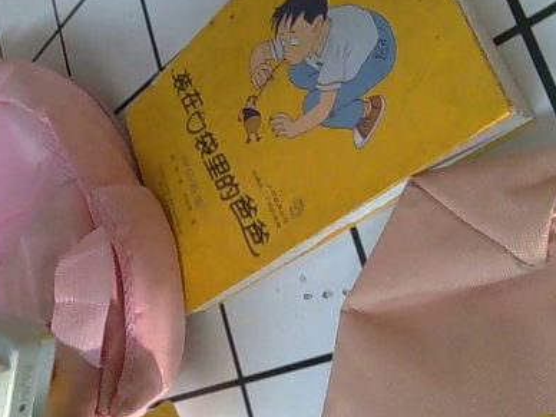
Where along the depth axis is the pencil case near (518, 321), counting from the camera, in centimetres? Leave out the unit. 18.0
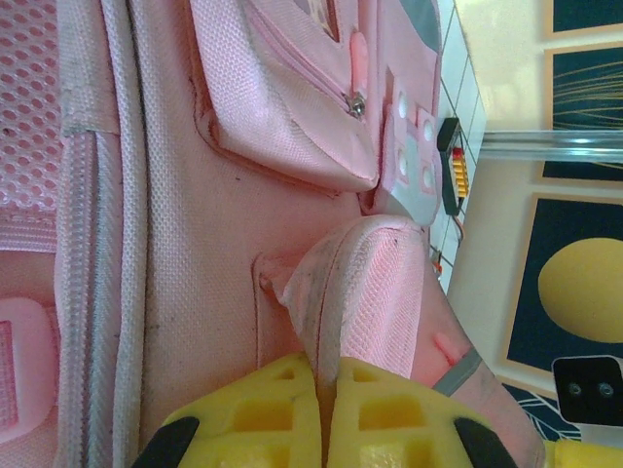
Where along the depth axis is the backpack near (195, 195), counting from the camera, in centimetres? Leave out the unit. 9.8
